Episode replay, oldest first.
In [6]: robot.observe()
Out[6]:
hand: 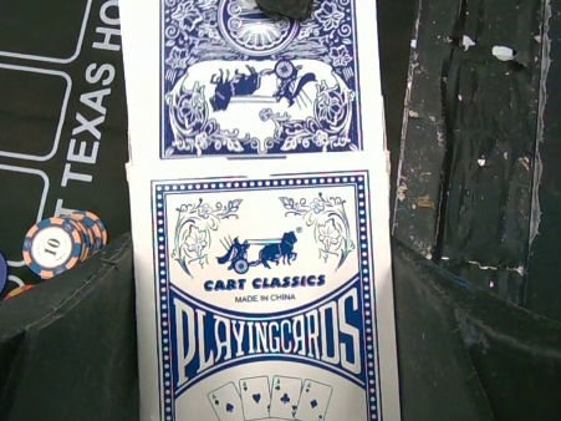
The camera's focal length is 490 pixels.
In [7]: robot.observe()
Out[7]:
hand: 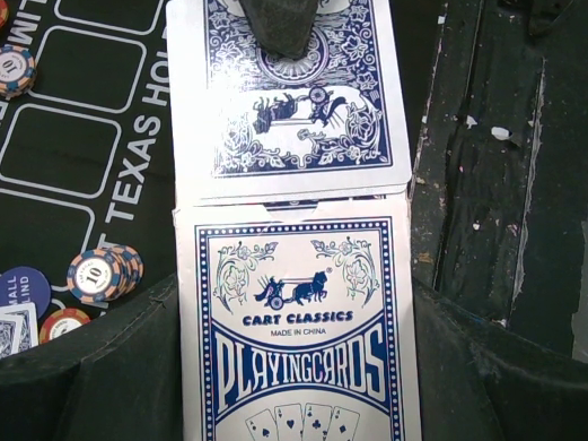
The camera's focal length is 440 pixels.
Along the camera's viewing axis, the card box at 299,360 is five inches out.
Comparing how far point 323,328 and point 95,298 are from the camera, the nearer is point 323,328.
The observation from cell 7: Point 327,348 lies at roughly three inches from the camera.
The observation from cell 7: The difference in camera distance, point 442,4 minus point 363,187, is twelve inches.
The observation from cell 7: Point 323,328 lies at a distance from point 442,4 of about sixteen inches.
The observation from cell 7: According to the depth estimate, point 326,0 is five inches from the camera.
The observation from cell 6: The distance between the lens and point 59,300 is three inches.
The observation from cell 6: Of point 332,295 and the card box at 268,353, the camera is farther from the card box at 268,353.
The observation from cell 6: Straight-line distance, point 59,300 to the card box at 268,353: two inches.
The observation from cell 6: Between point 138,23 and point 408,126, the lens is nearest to point 138,23.
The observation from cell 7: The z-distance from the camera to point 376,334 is five inches.
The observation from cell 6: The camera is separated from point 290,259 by five inches.
